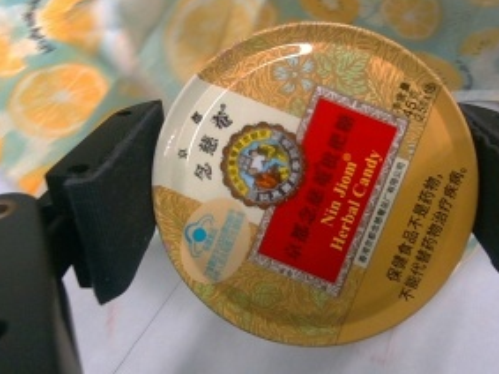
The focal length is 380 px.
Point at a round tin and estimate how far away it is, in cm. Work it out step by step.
Position in the image: (314, 166)
Endpoints: (154, 184), (476, 184)
Span in the image = 476 − 154 = 322 px
Actual span ≈ 6.5 cm
Distance = focal length × actual span / span in the image = 380 × 6.5 / 322 = 7.7 cm
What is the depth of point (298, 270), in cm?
7.6
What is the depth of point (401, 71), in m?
0.07
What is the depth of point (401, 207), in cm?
7.6
